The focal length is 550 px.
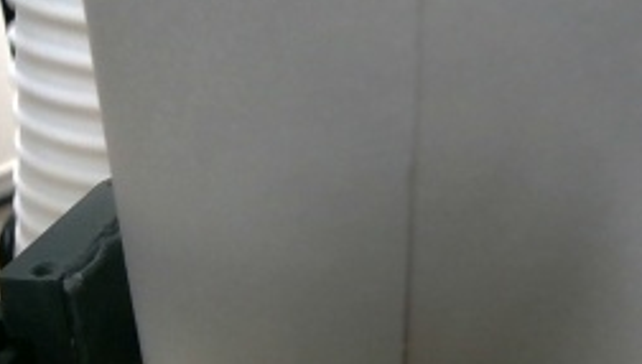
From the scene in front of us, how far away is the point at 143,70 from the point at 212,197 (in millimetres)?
14

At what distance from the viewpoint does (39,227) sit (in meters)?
0.22

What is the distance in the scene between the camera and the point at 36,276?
68 millimetres

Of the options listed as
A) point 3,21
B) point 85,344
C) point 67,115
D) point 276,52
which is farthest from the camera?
point 3,21

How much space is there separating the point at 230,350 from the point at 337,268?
0.02 m

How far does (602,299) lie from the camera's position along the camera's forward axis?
54 millimetres

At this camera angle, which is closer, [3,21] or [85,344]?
[85,344]

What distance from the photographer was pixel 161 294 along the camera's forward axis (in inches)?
2.45

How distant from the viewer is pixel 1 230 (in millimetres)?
255

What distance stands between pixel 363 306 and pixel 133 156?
0.03 meters

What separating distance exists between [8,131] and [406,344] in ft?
0.89

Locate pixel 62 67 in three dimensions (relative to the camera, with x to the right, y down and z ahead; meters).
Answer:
(-0.089, -0.039, 0.191)

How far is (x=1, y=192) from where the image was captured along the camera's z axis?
0.27 meters

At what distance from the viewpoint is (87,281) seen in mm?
69

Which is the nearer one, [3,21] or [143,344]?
[143,344]

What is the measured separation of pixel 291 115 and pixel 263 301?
20 mm

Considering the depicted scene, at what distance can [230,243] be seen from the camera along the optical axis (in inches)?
2.14

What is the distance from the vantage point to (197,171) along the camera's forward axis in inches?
2.08

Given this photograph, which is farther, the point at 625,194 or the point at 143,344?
the point at 143,344

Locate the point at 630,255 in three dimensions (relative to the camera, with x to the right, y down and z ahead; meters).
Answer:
(0.030, 0.007, 0.053)

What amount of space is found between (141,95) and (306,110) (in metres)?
0.02

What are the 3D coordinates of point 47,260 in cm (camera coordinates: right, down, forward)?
(-3.4, 1.0, 7.0)

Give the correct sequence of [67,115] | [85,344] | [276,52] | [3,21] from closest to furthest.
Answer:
[276,52], [85,344], [67,115], [3,21]
